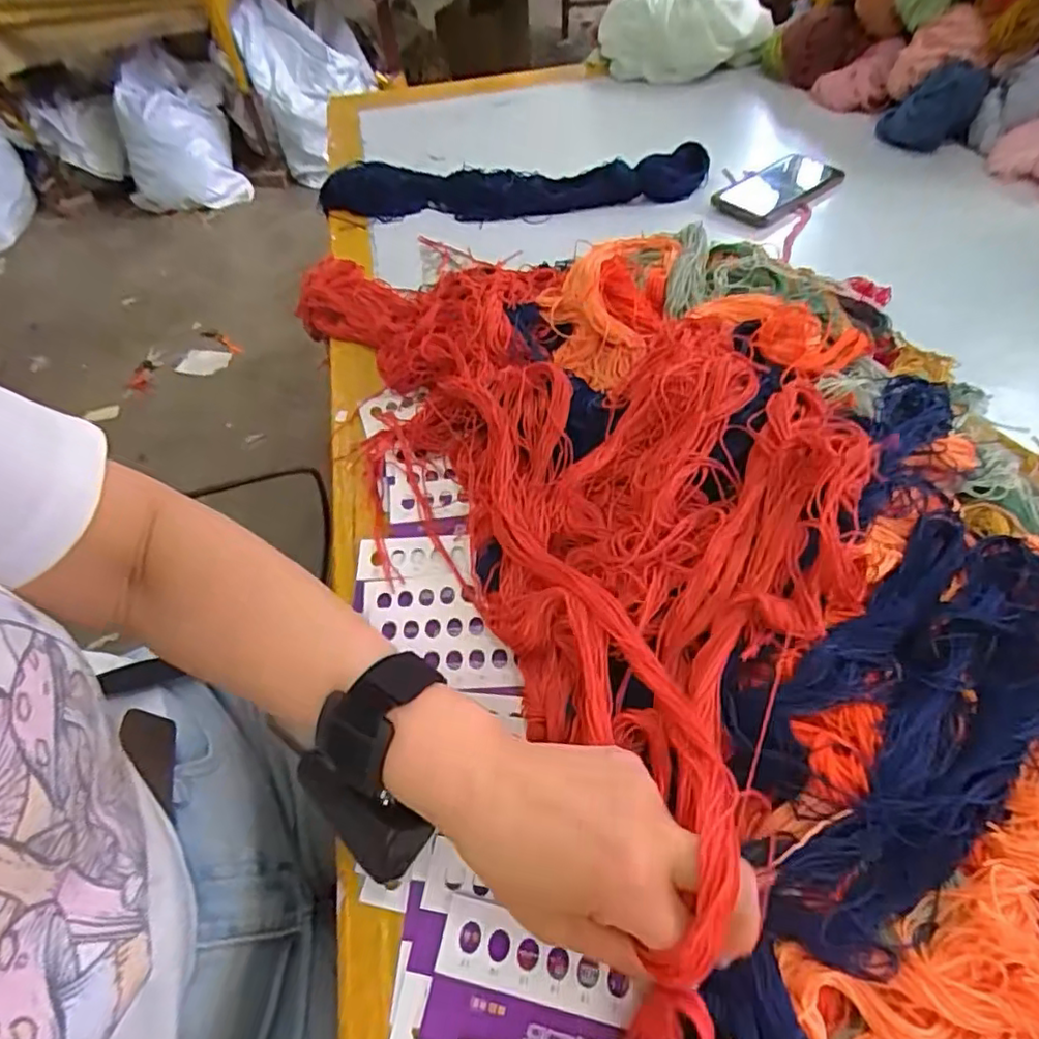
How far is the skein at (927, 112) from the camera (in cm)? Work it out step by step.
Endpoints: (897, 148), (989, 70)
True span ~ 14.3 cm
Span in the image = sqrt((989 - 897)**2 + (148 - 70)**2) = 121 px
Focal length ~ 630 px
Distance = focal length * true span / span in the image = 630 * 14.3 / 121 = 74.5 cm
